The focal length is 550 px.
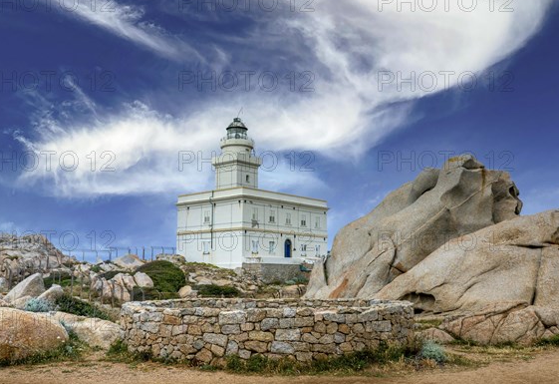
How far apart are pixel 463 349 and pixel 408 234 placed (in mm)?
10017

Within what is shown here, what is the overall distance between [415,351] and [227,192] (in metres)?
49.5

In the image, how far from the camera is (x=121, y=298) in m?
28.2

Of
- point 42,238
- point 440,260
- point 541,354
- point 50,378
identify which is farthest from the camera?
point 42,238

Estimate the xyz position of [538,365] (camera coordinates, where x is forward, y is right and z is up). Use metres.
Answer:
(13.44, 6.34, -4.25)

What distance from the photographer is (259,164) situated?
67690mm

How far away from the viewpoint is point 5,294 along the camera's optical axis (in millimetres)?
27810

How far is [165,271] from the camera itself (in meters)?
43.4

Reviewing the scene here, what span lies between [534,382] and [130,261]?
45.8 meters

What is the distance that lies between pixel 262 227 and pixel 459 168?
122 ft

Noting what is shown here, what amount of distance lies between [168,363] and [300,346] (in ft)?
10.6

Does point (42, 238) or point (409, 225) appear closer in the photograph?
point (409, 225)

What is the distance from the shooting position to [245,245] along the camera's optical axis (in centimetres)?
5970

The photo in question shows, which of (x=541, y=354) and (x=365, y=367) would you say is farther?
(x=541, y=354)

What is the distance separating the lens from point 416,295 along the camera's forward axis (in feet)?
70.0

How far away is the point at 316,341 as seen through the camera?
1250 cm

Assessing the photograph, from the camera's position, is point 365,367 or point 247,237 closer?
point 365,367

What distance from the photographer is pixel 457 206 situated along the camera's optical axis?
2586cm

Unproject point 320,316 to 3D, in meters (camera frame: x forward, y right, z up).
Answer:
(12.63, 0.94, -2.87)

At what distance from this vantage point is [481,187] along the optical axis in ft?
86.6

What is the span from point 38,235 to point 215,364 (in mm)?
53599

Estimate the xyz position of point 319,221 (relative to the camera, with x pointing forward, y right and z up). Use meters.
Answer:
(69.45, 5.05, -3.79)

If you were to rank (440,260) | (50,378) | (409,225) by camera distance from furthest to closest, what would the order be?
(409,225) > (440,260) > (50,378)
